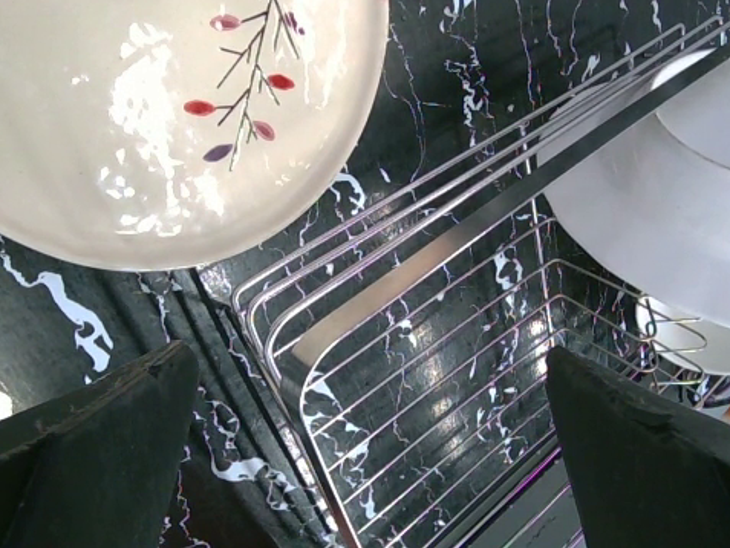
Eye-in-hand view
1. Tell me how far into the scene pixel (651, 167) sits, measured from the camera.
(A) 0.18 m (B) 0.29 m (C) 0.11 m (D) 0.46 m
(B) 0.29 m
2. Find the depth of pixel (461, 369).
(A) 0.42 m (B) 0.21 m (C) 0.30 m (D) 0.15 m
(A) 0.42 m
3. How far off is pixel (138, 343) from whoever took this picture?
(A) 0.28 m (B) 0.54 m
(A) 0.28 m
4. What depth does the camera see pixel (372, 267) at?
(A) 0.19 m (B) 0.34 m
(B) 0.34 m
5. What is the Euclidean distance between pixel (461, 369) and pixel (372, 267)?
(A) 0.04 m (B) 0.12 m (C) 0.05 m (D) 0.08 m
(B) 0.12 m
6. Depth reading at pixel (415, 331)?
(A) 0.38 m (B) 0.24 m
(A) 0.38 m
